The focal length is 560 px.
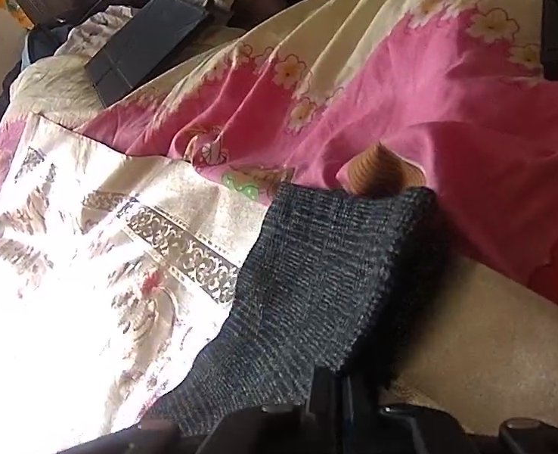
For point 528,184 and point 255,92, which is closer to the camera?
point 528,184

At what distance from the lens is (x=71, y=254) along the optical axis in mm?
636

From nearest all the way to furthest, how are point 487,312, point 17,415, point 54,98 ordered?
point 487,312, point 17,415, point 54,98

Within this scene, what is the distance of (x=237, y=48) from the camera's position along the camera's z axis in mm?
450

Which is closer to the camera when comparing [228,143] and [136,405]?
[136,405]

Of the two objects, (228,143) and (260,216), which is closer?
(260,216)

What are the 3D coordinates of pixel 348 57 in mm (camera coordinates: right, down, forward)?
(46, -116, 374)

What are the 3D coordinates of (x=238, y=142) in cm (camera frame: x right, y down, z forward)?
(-3.0, -6.2, 41.4)

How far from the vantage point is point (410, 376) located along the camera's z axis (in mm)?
160

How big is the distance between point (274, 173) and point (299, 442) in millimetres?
260

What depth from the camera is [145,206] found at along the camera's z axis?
19.56 inches

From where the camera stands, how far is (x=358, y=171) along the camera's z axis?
23.8 cm

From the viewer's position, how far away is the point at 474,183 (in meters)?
0.181

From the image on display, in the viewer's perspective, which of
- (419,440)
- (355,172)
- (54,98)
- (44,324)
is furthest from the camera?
(54,98)

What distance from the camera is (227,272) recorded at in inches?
13.99

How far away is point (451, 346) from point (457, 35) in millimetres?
153

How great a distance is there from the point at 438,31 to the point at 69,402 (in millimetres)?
361

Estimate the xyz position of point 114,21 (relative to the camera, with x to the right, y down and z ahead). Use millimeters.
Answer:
(-306, -375, 956)

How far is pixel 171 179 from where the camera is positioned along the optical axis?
18.93 inches

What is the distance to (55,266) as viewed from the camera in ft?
2.213

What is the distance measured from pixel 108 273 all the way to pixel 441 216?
1.199 feet

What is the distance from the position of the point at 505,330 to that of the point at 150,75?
56.6 centimetres
